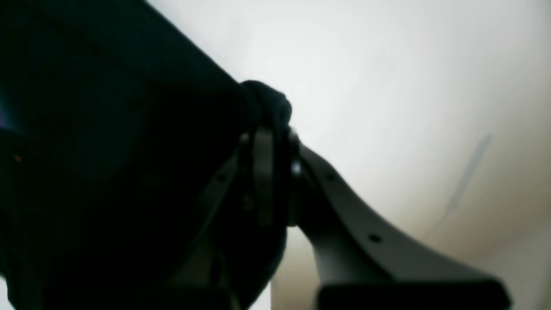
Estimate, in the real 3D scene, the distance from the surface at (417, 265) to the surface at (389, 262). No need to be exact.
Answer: 6 millimetres
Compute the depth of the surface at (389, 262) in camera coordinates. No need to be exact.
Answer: 50 millimetres
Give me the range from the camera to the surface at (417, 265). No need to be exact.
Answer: 49 millimetres
